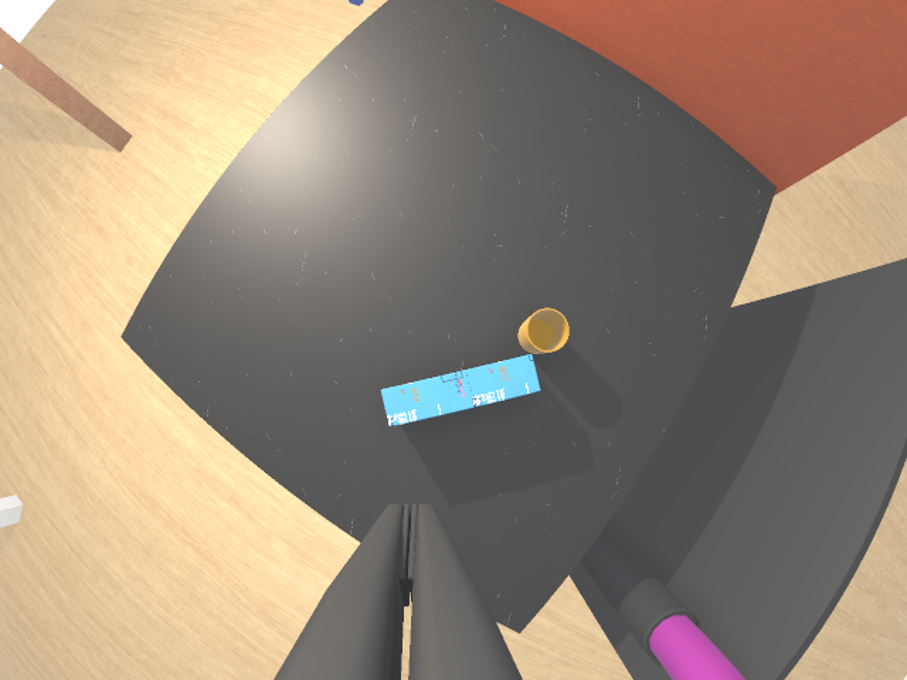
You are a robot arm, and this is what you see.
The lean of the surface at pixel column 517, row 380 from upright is 90°.
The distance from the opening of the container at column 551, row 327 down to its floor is 7 centimetres.
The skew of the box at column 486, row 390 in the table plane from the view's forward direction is 72°.
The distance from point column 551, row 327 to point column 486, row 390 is 13 centimetres.
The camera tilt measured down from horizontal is 85°.
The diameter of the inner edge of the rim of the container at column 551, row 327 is 4 centimetres.
